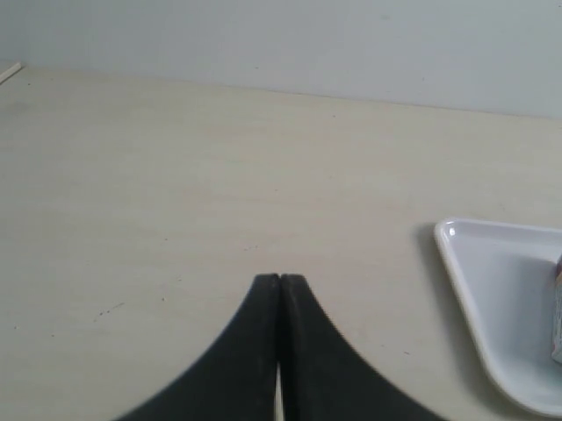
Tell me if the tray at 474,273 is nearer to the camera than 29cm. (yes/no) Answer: No.
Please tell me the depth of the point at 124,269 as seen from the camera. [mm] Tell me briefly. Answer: The point at 124,269 is at a depth of 351mm.
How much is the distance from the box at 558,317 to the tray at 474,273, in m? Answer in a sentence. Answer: As the crow flies, the box at 558,317 to the tray at 474,273 is 0.068m.
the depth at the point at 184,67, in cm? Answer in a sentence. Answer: The distance from the camera to the point at 184,67 is 66.2cm.
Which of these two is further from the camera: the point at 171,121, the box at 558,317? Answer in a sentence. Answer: Between the point at 171,121 and the box at 558,317, the object deeper in the scene is the point at 171,121.
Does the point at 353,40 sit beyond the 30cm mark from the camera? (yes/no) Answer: Yes.
